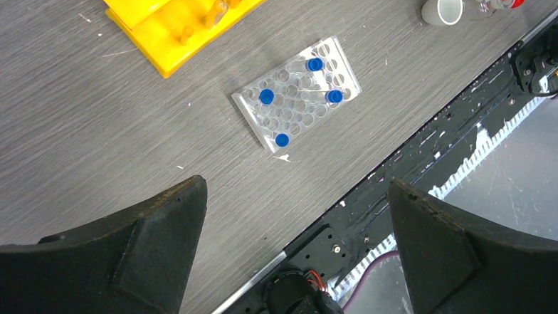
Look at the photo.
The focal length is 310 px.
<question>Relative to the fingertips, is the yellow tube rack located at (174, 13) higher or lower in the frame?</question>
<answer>higher</answer>
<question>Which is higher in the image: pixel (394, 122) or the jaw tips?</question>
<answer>pixel (394, 122)</answer>
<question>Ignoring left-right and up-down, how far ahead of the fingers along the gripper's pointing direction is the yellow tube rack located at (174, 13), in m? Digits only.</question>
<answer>0.206</answer>
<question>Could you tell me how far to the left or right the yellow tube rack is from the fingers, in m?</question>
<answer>left by 0.120</answer>
